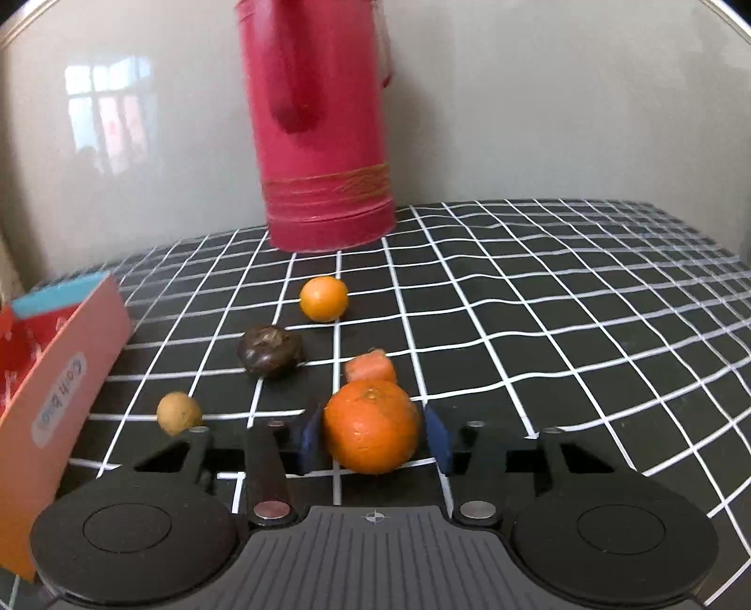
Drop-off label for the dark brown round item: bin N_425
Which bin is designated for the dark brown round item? Bin N_425
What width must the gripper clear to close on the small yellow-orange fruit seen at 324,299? 3.4cm or so.
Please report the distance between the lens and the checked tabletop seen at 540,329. I'd say 21.8cm.
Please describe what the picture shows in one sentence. A black gripper is positioned at an orange on a dark surface with a white grid pattern, with other small round items, an open box and a tall red container nearby.
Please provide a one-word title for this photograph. Gripper
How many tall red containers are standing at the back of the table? One
